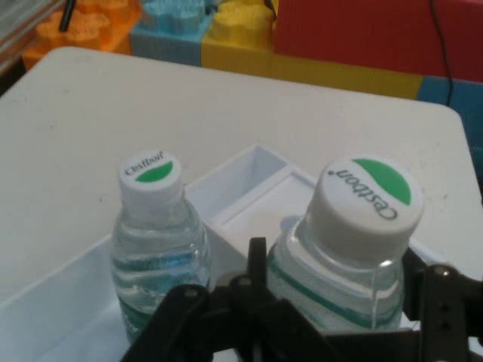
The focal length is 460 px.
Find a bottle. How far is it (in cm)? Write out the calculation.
Pixel: (160, 253)
Endpoints: (111, 253), (204, 231)
Apparent size = sqrt((204 - 111)^2 + (253 - 231)^2) = 96 px
Physical size ≈ 5.4 cm
Distance = focal length * physical size / apparent size = 460 * 5.4 / 96 = 25.9 cm
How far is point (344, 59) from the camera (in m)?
0.899
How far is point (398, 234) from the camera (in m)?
0.141
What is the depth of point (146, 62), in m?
0.683
